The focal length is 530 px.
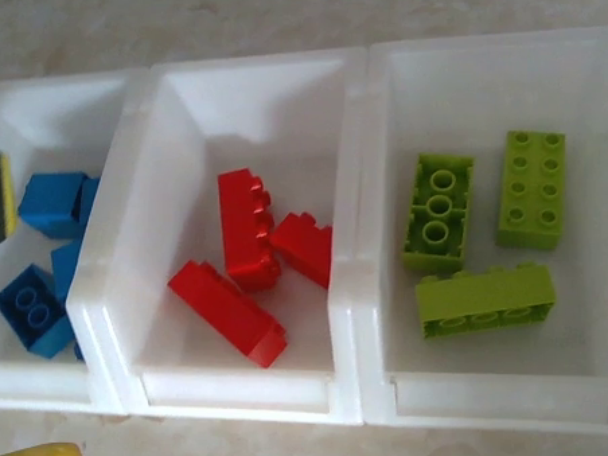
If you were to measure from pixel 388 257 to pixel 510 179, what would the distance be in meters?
0.093

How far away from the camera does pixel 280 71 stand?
11.24 inches

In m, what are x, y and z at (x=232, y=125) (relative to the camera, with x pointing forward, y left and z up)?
(0.329, 0.042, 0.061)

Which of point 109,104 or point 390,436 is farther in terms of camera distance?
point 109,104

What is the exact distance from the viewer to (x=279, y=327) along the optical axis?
0.911 ft

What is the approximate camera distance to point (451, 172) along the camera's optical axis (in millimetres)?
288

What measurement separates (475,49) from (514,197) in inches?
3.04

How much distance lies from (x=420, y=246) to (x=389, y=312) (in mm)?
51

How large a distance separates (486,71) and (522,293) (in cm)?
11.3

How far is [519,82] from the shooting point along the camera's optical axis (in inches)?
10.56

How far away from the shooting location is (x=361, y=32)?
1.287ft

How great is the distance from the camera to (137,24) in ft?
1.497

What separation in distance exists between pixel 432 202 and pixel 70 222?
217mm

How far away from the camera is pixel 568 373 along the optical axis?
246 mm

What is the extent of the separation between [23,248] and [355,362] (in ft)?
0.814

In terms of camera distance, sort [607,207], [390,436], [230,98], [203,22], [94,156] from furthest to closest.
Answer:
[203,22] → [94,156] → [230,98] → [390,436] → [607,207]

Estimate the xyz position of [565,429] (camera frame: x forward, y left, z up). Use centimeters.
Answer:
(21.1, -11.2, -8.6)

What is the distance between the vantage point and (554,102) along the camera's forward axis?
276 mm

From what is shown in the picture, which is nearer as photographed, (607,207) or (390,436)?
(607,207)

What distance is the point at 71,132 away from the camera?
35.0 cm

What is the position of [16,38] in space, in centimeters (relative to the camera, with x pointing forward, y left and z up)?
(48.6, 24.6, 16.2)

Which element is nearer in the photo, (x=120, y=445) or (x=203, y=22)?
(x=120, y=445)

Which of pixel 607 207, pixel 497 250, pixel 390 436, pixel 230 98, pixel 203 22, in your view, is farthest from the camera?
pixel 203 22
